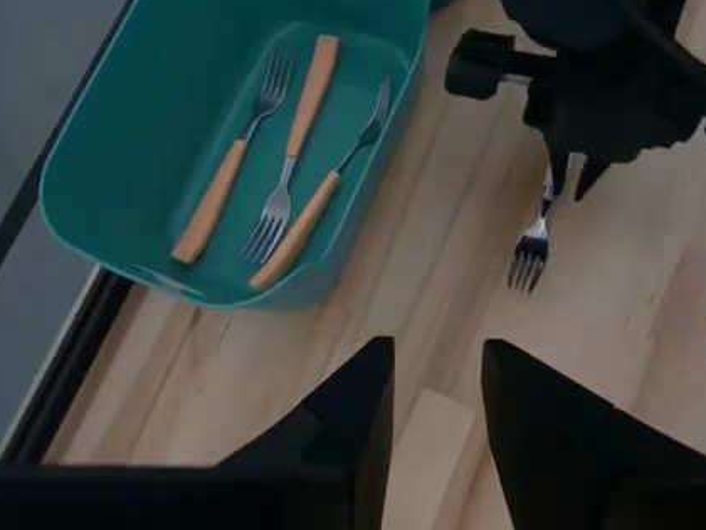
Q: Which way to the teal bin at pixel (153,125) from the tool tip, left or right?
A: left
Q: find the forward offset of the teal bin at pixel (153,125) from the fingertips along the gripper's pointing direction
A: around 316 mm
